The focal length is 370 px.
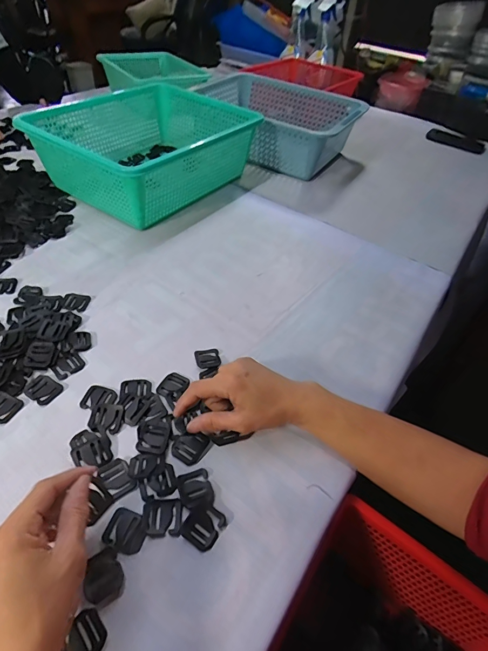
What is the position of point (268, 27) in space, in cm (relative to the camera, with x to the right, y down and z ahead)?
(9.0, -111.4, 137.8)

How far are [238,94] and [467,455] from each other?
1.043m

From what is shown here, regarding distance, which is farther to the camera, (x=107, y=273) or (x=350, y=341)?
(x=107, y=273)

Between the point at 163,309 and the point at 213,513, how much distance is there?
0.285 m

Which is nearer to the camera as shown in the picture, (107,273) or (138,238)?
(107,273)

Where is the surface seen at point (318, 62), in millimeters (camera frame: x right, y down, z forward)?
(259, -908, 1273)

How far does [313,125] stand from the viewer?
99.9 cm

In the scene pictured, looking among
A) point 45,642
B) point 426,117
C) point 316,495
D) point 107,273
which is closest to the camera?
point 45,642

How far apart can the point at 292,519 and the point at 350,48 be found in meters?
1.463

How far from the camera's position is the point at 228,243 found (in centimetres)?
64.6

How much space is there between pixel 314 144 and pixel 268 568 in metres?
0.750

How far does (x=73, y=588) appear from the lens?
0.792ft

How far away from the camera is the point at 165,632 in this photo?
28.0 centimetres

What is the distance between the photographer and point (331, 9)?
118.4cm

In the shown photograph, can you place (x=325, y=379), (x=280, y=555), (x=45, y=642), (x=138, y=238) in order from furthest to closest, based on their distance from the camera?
(x=138, y=238) > (x=325, y=379) > (x=280, y=555) > (x=45, y=642)

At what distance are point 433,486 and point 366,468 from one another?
0.062 meters

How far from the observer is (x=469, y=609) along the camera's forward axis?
0.373 m

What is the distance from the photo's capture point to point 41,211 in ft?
2.163

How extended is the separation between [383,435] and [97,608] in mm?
284

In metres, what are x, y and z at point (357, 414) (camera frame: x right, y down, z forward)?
(0.114, 0.090, 0.371)

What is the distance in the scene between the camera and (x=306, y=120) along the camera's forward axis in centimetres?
100.0

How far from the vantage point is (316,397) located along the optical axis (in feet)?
1.217

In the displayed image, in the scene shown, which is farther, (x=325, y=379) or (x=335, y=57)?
(x=335, y=57)
